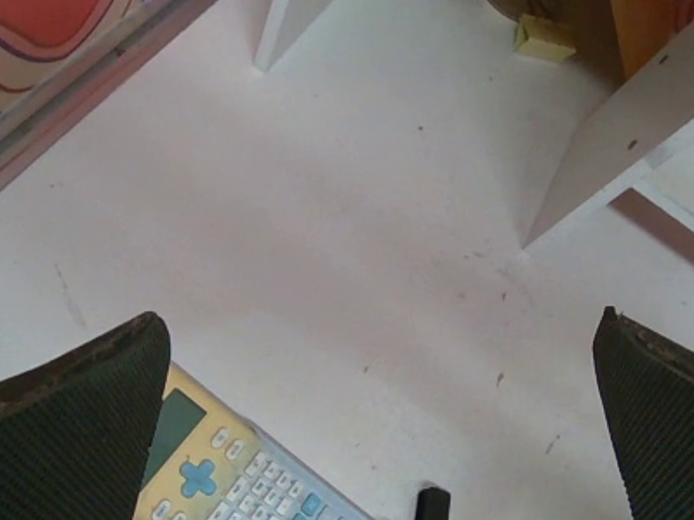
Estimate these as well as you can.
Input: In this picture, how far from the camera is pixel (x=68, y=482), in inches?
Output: Somewhere near 4.2 inches.
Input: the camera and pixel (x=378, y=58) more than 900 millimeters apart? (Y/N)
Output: N
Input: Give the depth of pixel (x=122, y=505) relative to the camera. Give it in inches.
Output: Depth: 5.0 inches.
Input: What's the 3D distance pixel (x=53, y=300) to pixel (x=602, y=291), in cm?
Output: roughly 38.9 centimeters
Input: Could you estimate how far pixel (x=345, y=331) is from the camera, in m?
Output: Roughly 0.445 meters from the viewpoint.
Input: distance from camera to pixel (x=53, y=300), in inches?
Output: The depth is 15.7 inches.
